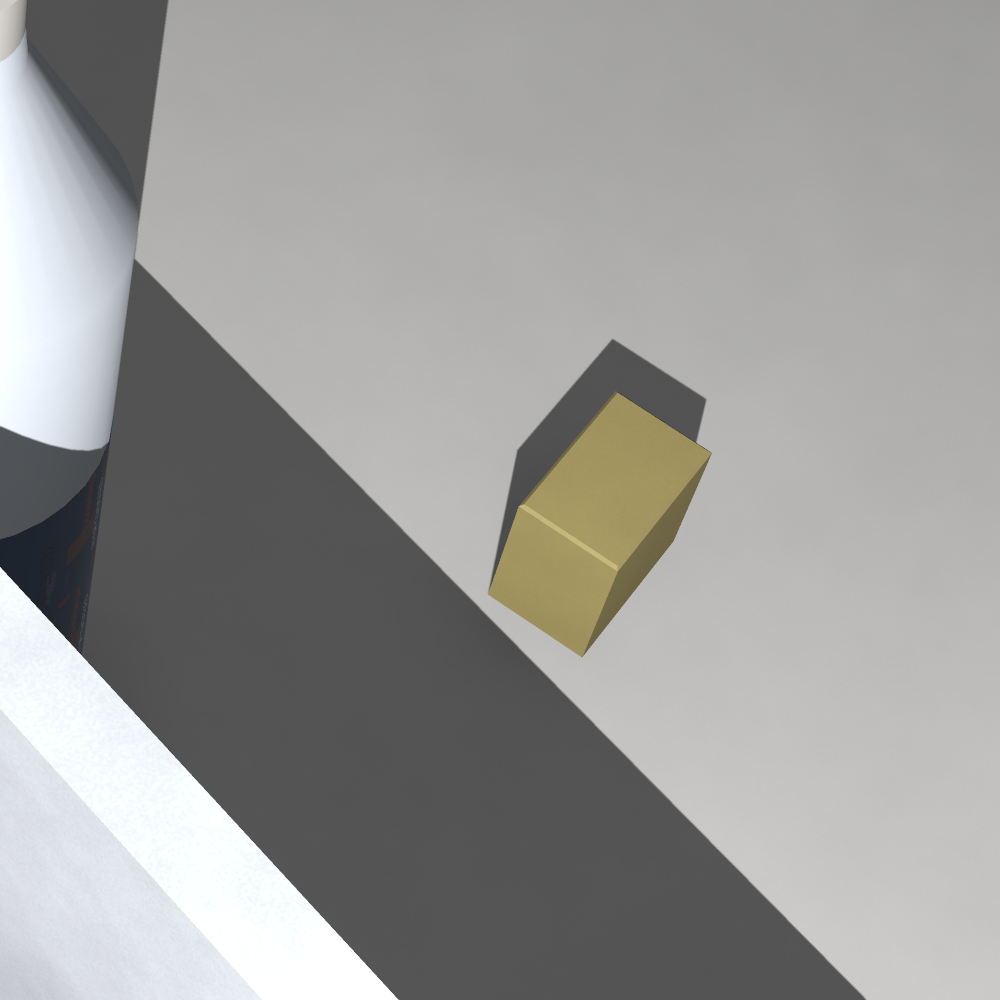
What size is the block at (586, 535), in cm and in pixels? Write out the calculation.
Real size ≈ 7.6 cm
Opposite edges: (522, 617), (672, 427)
Apparent size = √((672 - 522)² + (617 - 427)²) = 242 px
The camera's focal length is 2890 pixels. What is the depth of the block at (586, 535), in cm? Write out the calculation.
Depth = focal length · real size / apparent size = 2890 · 7.6 / 242 = 90.8 cm
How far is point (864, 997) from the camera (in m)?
0.855
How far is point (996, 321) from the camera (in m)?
1.011
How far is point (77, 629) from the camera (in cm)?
78.8
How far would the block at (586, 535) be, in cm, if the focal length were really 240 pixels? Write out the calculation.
Depth = focal length · real size / apparent size = 240 · 7.6 / 242 = 7.5 cm
